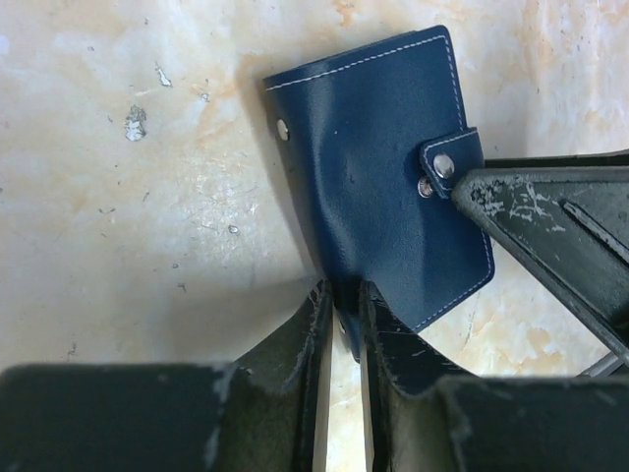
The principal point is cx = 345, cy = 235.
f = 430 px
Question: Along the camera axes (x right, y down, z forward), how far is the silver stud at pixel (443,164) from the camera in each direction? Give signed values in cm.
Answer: (3.5, -2.6, 15.2)

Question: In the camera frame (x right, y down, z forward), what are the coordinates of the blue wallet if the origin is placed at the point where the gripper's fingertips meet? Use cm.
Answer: (1.2, -5.0, -0.8)

